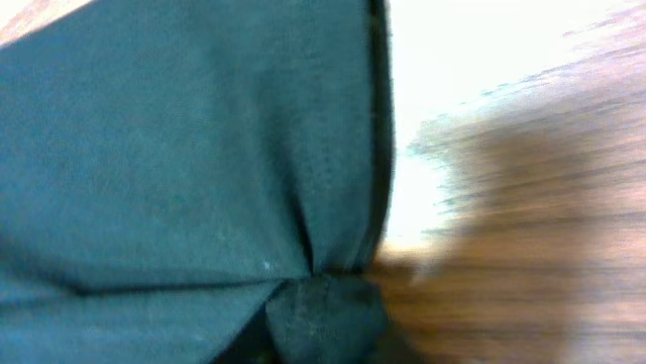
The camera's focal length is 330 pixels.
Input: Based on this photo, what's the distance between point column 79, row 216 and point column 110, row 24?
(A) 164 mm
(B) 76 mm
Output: (B) 76 mm
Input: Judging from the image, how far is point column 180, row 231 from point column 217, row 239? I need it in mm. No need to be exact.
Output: 16 mm
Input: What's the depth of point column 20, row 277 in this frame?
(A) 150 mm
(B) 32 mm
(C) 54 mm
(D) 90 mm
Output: (A) 150 mm
